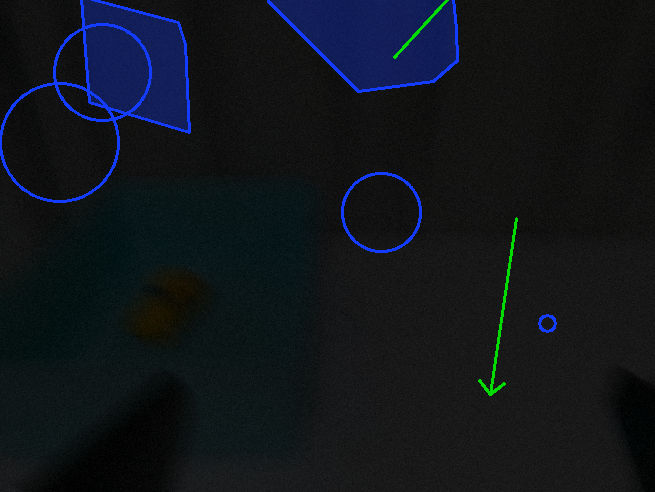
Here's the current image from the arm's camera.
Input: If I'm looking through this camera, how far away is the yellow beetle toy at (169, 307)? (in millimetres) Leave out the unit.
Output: 502
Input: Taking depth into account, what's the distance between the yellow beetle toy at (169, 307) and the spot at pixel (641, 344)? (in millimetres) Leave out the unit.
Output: 462
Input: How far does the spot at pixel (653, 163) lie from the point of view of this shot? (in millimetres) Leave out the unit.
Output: 598
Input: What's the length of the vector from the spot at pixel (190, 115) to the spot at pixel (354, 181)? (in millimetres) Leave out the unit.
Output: 193
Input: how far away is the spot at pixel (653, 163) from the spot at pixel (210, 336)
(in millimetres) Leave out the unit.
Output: 531
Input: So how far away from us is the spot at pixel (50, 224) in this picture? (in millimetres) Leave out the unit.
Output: 622
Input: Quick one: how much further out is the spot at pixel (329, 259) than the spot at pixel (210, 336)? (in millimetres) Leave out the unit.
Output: 144
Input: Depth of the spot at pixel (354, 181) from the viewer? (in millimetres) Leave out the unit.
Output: 611
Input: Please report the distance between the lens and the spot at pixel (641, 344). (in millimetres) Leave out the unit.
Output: 505
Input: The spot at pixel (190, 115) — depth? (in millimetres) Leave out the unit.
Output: 575
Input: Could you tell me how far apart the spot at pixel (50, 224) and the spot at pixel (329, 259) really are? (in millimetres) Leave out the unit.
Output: 330
